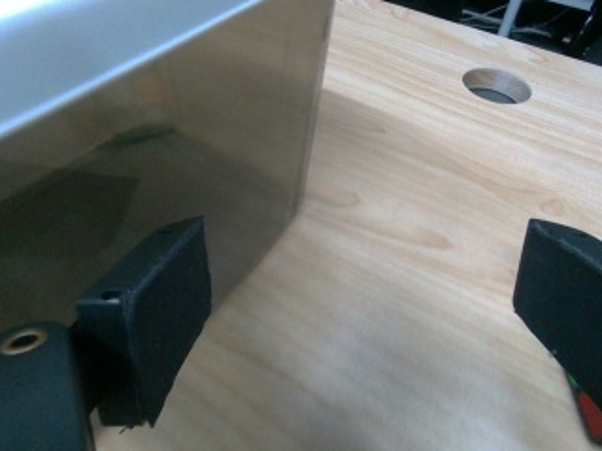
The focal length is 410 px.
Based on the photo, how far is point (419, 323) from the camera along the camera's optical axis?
0.547 ft

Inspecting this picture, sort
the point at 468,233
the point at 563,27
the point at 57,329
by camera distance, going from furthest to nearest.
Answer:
the point at 563,27 > the point at 468,233 > the point at 57,329

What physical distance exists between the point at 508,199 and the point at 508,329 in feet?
0.27

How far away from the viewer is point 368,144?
0.800 ft

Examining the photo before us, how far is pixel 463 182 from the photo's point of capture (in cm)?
22.4

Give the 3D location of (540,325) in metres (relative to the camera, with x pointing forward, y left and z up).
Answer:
(0.086, -0.052, -0.022)

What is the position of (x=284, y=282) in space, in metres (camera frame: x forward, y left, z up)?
(0.179, 0.007, -0.025)

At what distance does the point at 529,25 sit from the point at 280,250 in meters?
2.01

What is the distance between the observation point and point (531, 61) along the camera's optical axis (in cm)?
32.0

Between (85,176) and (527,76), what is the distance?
32.3 cm

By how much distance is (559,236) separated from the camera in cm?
8.2

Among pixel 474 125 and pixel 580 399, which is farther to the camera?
pixel 474 125

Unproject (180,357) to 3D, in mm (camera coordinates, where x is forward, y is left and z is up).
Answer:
(81, 23, -26)

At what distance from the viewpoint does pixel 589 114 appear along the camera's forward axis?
273 millimetres

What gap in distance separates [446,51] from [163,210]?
0.30 metres

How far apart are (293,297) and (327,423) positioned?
0.171 feet

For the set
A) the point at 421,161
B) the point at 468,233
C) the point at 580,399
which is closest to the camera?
the point at 580,399

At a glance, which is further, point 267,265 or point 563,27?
point 563,27

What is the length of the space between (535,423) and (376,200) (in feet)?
0.39

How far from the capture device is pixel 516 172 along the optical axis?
230 millimetres

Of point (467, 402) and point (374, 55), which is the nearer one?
point (467, 402)

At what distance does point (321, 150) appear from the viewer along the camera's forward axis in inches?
9.41

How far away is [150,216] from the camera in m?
0.10
